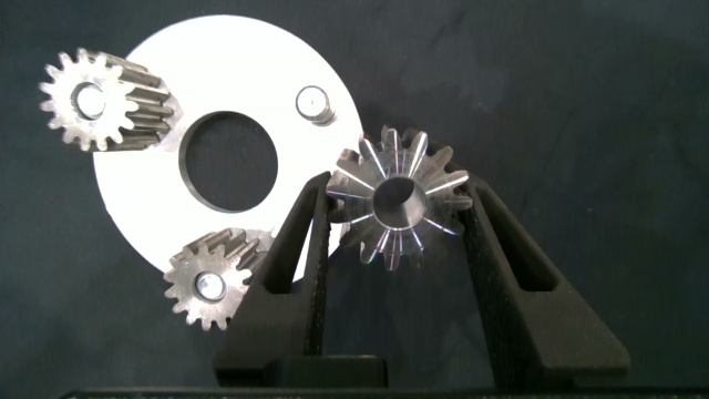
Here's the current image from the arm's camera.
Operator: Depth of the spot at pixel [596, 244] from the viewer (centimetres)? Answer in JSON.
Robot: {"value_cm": 18.4}
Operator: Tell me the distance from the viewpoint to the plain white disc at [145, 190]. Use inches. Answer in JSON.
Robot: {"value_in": 7.1}
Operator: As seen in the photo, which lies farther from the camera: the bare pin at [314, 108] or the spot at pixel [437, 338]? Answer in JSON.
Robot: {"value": "spot at pixel [437, 338]"}
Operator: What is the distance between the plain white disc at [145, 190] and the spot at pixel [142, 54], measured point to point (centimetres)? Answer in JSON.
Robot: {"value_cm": 6.6}
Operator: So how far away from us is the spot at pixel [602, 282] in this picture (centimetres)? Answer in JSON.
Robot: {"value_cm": 18.7}
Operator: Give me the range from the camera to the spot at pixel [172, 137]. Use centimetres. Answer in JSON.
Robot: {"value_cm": 17.8}
